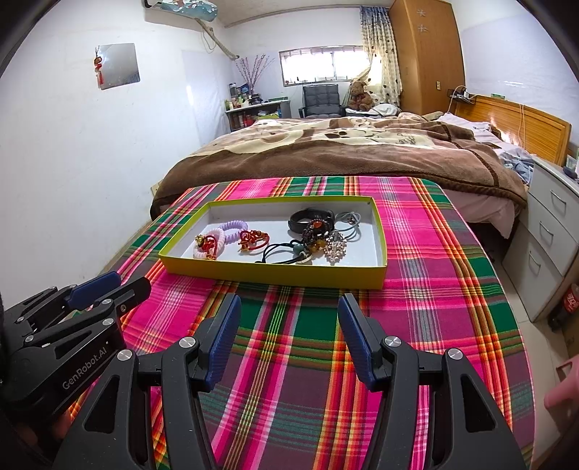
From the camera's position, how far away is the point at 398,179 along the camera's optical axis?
0.423 m

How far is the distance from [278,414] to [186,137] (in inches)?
88.86

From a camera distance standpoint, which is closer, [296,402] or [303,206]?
[296,402]

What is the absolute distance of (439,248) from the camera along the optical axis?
246 millimetres

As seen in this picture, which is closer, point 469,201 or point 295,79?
point 469,201

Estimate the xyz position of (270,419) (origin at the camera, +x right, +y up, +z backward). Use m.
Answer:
(-0.014, -0.134, -0.129)

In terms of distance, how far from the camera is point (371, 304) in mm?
204

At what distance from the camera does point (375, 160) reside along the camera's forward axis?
28.35 inches

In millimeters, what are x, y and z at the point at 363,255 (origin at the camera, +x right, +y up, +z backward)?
(91, -16, -259)

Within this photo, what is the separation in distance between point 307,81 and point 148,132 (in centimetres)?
212.9

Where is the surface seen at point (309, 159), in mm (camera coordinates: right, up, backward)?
(80, 311, -791)

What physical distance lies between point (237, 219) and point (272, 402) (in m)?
0.293

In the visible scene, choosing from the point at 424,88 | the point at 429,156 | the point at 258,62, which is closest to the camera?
the point at 429,156

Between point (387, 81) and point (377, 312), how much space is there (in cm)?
297.0

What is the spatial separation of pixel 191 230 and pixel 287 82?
299.6 centimetres

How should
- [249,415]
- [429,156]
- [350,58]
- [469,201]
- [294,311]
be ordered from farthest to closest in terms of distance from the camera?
[350,58], [429,156], [469,201], [294,311], [249,415]

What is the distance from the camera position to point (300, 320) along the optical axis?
8.00 inches

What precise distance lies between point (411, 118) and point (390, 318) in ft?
5.310

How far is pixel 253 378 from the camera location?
16.0cm

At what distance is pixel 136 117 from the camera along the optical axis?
119.9 centimetres

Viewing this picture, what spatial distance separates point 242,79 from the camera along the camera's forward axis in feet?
7.965

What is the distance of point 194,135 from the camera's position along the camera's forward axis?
1.922 m

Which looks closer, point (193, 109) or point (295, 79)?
point (193, 109)
